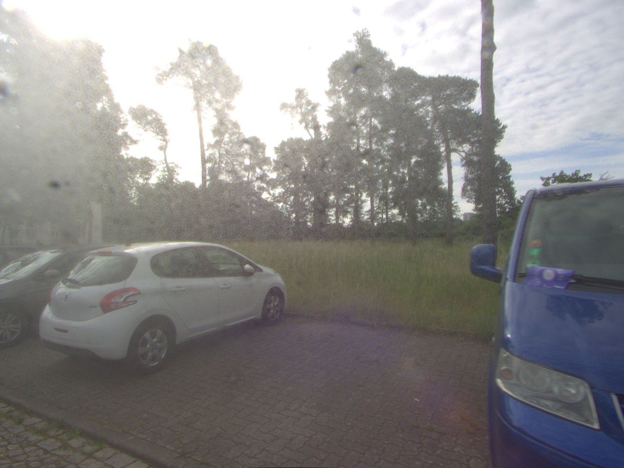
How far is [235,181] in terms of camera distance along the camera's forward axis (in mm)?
64835

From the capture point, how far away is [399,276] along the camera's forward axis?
8.88 metres

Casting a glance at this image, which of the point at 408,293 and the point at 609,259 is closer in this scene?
the point at 609,259

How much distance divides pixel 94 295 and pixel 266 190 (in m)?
55.6

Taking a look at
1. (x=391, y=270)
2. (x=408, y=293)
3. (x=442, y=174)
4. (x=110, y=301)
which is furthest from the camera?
(x=442, y=174)

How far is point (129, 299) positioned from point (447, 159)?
44.4 meters

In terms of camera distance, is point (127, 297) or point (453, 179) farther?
point (453, 179)

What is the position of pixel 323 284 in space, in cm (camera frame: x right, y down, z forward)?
(28, 117, 925)

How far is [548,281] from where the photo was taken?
7.35 feet

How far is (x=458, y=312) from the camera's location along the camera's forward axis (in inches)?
263

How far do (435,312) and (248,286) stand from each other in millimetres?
3265

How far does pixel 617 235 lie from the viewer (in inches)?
181

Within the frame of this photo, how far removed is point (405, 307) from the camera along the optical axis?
6.72 metres

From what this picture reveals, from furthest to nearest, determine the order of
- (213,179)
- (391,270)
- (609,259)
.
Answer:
1. (213,179)
2. (391,270)
3. (609,259)

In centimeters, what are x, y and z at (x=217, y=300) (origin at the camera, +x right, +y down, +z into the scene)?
(-133, 90, 532)

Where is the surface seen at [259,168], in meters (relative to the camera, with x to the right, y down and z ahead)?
(-8.58, -10.15, 61.46)

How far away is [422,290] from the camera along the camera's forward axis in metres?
8.40

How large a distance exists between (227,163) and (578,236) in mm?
60183

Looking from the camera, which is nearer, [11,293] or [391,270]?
[11,293]

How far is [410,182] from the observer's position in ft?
149

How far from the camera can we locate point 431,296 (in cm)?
754

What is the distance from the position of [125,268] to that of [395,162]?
4629 centimetres

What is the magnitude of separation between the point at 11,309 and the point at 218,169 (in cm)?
6030
